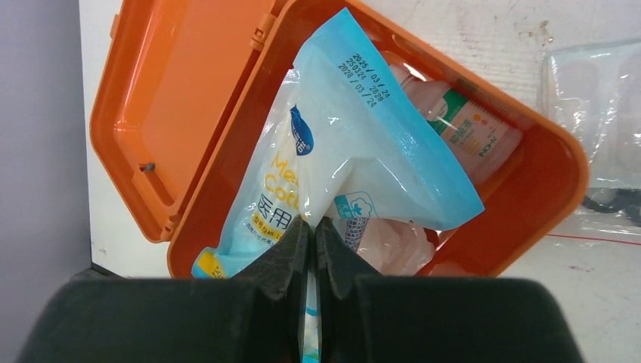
the point at (588, 237) depth (from camera) ... 22.6 centimeters.
the point at (471, 82) distance to camera ... 13.8 centimeters.
direct distance the point at (588, 237)–the point at (47, 237) ... 64.3 centimeters.
camera range to the point at (622, 134) ... 20.7 centimeters.
closest to lens, the point at (41, 233) or the point at (297, 38) ... The point at (297, 38).
